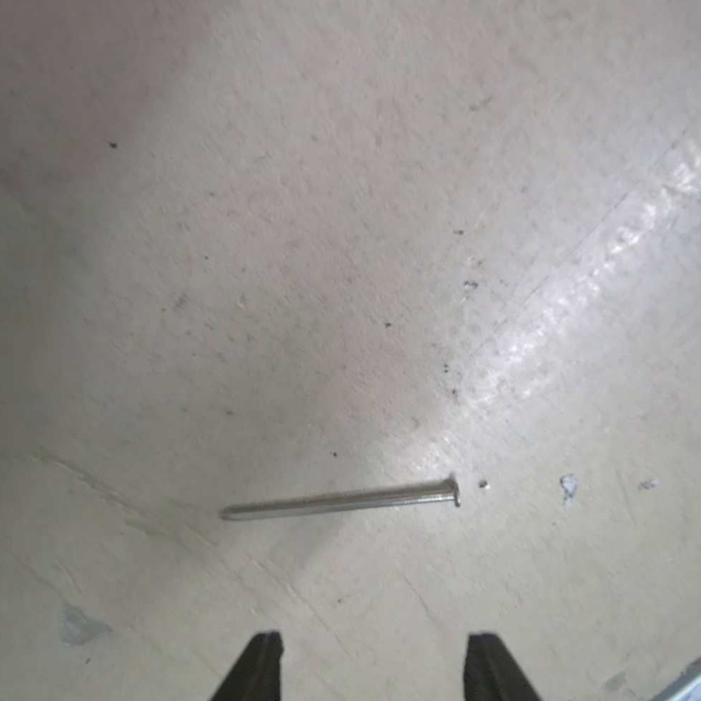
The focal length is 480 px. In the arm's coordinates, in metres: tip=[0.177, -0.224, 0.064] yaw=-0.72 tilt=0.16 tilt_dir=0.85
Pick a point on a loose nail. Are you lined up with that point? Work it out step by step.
Loose nail: at (339, 501)
Spot straight below the gripper: (383, 508)
Offset right in the image: about -0.013 m
Offset up in the image: about 0.003 m
Image right, in the arm's axes = (cos(yaw), sin(yaw)) = (cos(-0.72), sin(-0.72)) = (0.752, -0.659)
Image up, in the arm's axes = (-sin(yaw), cos(yaw)) = (0.659, 0.752)
Move = offset right * image right + offset up * image up = -0.013 * (0.752, -0.659) + 0.003 * (0.659, 0.752) = (-0.008, 0.011) m
Goal = tip + move = (0.177, -0.224) + (-0.008, 0.011) = (0.169, -0.213) m
Length of the move = sqrt((-0.008)^2 + 0.011^2) = 0.014 m
Lined up (within 0.02 m)? 0.014 < 0.02, so yes
